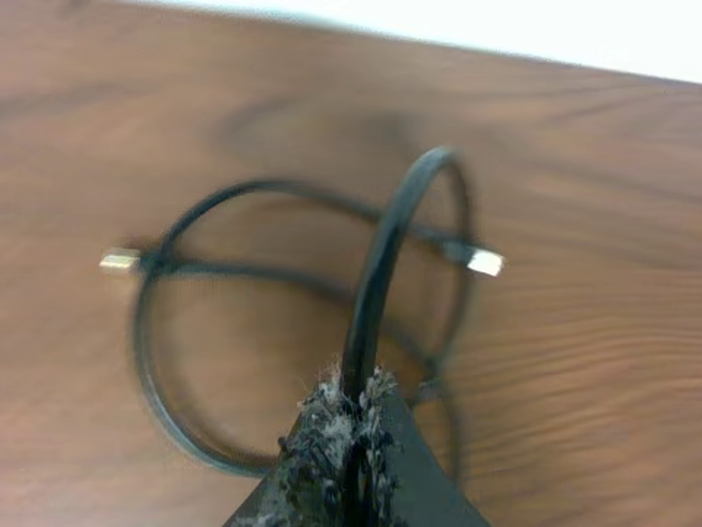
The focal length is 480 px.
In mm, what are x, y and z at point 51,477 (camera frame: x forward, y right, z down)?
(191, -123, 88)

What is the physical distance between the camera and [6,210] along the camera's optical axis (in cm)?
22.0

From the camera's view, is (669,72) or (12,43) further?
(669,72)

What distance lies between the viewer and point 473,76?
1.042 feet

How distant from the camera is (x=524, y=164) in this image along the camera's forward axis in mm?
305

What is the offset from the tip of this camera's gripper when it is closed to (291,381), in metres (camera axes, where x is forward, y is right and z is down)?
(0.132, -0.027, 0.022)

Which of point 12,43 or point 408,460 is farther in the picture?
point 12,43

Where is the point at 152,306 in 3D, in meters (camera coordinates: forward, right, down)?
(0.222, -0.094, 0.020)

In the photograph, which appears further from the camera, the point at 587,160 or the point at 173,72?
the point at 587,160

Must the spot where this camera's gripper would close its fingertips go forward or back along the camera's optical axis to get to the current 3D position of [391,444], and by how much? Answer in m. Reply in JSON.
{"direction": "back", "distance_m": 0.023}

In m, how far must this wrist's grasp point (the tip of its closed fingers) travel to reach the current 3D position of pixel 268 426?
0.14

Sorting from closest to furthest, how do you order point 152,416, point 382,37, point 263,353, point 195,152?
1. point 152,416
2. point 263,353
3. point 195,152
4. point 382,37

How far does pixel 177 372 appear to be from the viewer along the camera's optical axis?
8.50 inches

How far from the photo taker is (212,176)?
9.87 inches

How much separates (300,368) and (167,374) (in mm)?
61

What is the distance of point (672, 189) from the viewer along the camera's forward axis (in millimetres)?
330

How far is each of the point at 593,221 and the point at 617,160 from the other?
5.7cm

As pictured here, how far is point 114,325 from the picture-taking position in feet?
0.71

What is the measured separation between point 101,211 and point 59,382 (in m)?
0.08

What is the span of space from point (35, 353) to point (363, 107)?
0.21 metres

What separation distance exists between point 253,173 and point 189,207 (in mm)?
39

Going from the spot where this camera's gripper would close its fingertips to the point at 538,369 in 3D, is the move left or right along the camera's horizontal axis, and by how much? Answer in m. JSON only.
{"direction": "right", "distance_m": 0.105}

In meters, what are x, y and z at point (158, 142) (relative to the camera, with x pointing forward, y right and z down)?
(0.249, -0.102, -0.064)

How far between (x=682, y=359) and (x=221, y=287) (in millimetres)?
272

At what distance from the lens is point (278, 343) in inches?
9.10

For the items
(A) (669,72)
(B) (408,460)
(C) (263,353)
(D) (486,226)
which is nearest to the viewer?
(B) (408,460)

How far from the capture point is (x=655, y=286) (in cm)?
30.0
